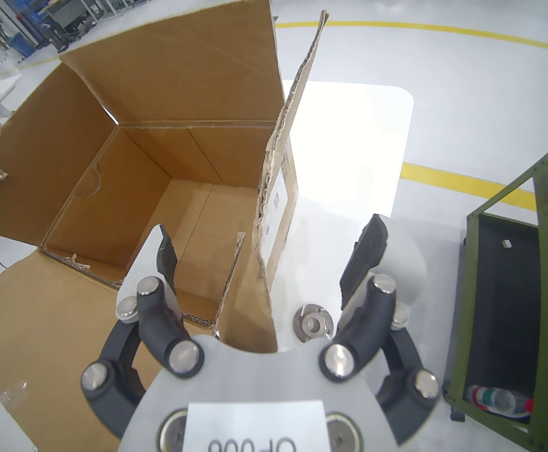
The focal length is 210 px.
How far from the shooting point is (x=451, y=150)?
101.9cm

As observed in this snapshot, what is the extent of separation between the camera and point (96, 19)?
3464 millimetres

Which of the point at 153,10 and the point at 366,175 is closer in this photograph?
the point at 366,175

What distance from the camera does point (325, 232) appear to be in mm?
357

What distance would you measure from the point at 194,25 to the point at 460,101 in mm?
1674

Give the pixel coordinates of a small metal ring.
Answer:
(313, 324)

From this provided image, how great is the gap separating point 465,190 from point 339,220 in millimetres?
1002

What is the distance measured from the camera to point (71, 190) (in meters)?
0.304

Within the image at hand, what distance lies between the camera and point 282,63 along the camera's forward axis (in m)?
1.623

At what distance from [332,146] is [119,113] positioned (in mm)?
392

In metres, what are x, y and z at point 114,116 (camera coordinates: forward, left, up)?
(0.338, 0.257, 0.181)

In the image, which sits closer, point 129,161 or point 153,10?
point 129,161

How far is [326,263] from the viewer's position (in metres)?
0.336

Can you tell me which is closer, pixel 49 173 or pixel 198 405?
pixel 198 405

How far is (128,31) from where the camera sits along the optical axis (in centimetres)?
20.2

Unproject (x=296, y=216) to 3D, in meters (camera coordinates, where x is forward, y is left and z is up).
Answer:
(0.380, -0.055, 0.008)

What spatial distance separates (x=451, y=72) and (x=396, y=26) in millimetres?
722

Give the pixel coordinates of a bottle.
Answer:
(496, 401)

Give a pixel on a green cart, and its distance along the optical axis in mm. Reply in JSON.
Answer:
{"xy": [472, 256], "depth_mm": 709}

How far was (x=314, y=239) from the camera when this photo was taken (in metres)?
0.356
